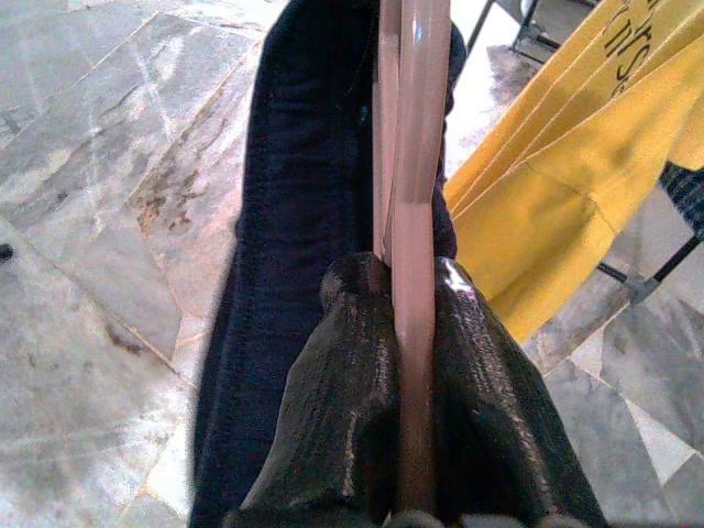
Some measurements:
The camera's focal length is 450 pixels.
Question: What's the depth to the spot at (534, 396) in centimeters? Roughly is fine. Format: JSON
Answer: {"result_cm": 6}

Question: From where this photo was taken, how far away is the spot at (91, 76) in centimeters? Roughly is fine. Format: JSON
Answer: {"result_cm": 111}

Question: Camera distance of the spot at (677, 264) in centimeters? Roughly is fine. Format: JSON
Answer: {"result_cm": 96}

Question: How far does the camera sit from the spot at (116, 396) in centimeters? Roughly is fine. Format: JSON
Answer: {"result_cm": 73}

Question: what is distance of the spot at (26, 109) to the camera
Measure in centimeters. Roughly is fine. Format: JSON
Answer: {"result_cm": 102}

